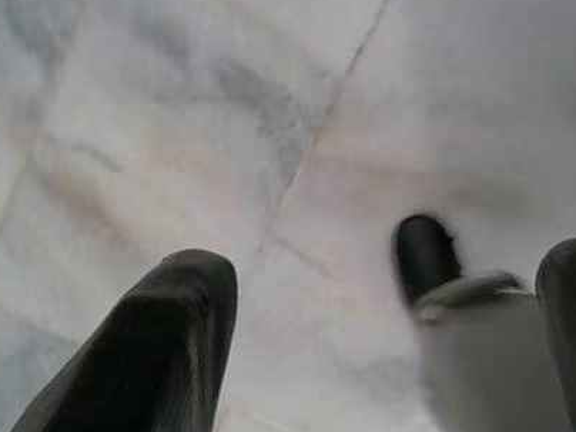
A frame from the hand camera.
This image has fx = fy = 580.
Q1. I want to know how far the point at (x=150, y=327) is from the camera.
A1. approx. 2.9 inches

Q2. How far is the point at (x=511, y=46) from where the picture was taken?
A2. approx. 23.1 inches

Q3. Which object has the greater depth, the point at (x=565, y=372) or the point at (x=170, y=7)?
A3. the point at (x=170, y=7)

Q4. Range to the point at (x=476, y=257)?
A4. approx. 23.7 inches

